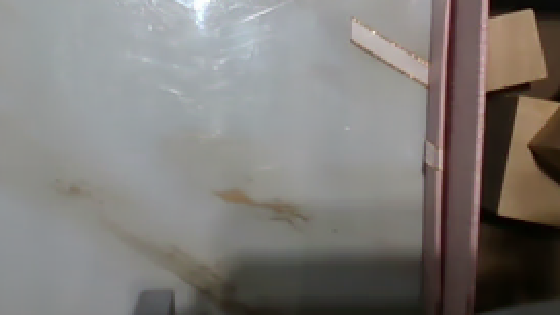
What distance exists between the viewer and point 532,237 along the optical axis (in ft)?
1.408

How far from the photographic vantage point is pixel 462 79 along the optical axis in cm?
37.7

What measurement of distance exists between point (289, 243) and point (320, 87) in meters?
0.073

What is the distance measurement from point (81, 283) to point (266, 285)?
85mm

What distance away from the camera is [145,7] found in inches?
16.47

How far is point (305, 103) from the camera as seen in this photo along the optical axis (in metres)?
0.427

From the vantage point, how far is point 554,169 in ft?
1.230

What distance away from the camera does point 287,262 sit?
1.417 ft

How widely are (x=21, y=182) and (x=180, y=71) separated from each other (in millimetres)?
89

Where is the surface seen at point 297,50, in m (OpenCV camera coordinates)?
(0.008, -0.049, 0.424)

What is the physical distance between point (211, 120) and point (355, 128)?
6.6 cm

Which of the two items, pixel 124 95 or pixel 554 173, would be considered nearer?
pixel 554 173

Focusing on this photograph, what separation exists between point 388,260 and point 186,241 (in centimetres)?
9.3

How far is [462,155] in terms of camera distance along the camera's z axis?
1.232ft

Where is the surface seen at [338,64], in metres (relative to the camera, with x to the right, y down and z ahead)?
(0.027, -0.042, 0.426)

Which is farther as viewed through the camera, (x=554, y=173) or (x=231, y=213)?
(x=231, y=213)

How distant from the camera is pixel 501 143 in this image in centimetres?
38.6

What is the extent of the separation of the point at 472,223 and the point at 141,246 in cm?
15.2

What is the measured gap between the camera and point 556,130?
36.0 centimetres

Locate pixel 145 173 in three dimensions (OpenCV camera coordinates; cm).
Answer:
(-6.2, 0.8, 42.5)
